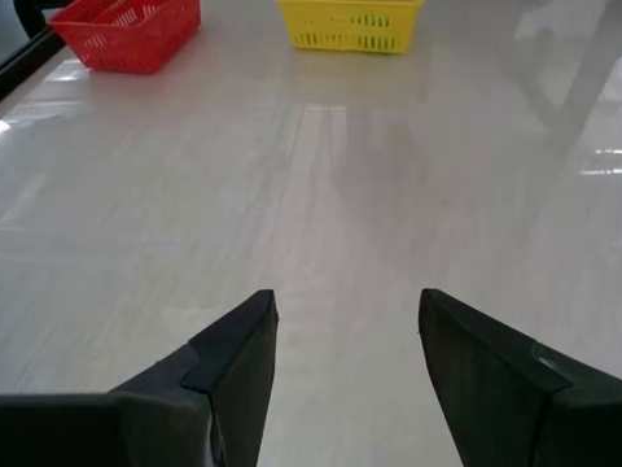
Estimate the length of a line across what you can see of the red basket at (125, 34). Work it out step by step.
True size ≈ 13.6 cm
Edges: (61, 36), (189, 36)
Size in the image = 189 - 61 = 128 px
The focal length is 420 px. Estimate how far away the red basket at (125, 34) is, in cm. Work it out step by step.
Depth = focal length × true size / size in the image = 420 × 13.6 / 128 = 44.6 cm
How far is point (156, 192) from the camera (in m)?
0.320
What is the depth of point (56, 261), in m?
0.277
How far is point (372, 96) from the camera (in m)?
0.399
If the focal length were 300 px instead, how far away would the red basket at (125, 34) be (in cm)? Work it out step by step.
Depth = focal length × true size / size in the image = 300 × 13.6 / 128 = 31.9 cm
